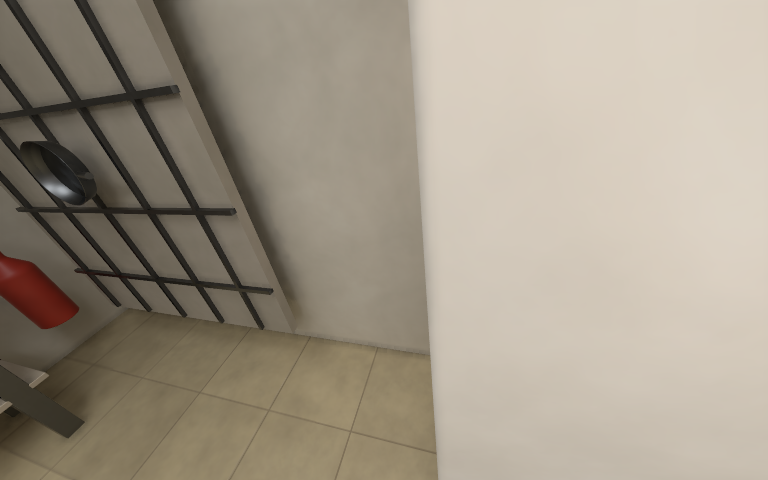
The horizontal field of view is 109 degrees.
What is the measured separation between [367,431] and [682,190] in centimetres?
146.7

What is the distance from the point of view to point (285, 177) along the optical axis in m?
1.127

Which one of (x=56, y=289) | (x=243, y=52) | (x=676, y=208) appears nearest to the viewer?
(x=676, y=208)

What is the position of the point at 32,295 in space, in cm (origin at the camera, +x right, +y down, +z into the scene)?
(-190.2, 30.0, 150.4)

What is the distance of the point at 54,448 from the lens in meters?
1.378

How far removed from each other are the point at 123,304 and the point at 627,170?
241.5 cm

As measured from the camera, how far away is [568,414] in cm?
20.8

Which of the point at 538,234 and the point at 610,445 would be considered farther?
the point at 610,445

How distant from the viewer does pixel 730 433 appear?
17.5cm

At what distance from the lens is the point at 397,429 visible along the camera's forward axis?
1252 mm

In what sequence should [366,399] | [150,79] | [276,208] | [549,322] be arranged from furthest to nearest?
[366,399], [276,208], [150,79], [549,322]

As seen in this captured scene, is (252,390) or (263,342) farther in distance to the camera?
(263,342)

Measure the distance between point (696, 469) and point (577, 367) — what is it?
140 mm

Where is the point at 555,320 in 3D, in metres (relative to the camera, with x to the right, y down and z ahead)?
(0.100, 0.047, 0.161)

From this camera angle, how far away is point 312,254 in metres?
1.336

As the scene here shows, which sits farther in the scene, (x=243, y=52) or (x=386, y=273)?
(x=386, y=273)

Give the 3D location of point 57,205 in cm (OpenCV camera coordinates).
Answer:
(-150.1, -15.9, 127.8)

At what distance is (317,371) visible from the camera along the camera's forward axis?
154.3 cm

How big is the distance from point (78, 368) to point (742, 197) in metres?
2.807

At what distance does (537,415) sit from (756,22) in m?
0.244

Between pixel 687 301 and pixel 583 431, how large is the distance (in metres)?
0.143

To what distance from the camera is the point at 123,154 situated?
1014 mm

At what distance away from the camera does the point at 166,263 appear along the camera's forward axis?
1347mm
